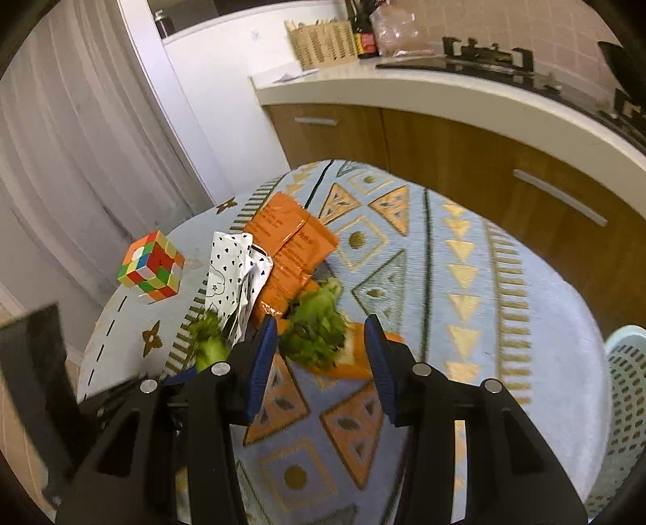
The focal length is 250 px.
Operator: Let me know the depth of the spot at pixel (156, 177). Use millimeters. Leave out the unit.
Robot: 753
Operator: What's the distance from my viewpoint to the spot at pixel (162, 193)? Use millimeters. Leave out the unit.
Robot: 802
Operator: Would you say the spot at pixel (349, 288) is behind the spot at pixel (453, 365), depth-wise, from the camera's view?
Robot: yes
Operator: Could you estimate how far the spot at pixel (155, 126) is from the camera? Use millimeters. Leave out the unit.
Robot: 645
Operator: Which is farther out, the spot at pixel (469, 92) or the spot at pixel (223, 375)?
Robot: spot at pixel (469, 92)
Operator: Straight-line distance, the spot at pixel (156, 177) to the spot at pixel (469, 92)? Use millimeters. Leave out the unit.
Robot: 982
Operator: Length of the straight line joining the spot at pixel (223, 375) and the spot at pixel (155, 126)? Use millimeters. Leave out the unit.
Robot: 962
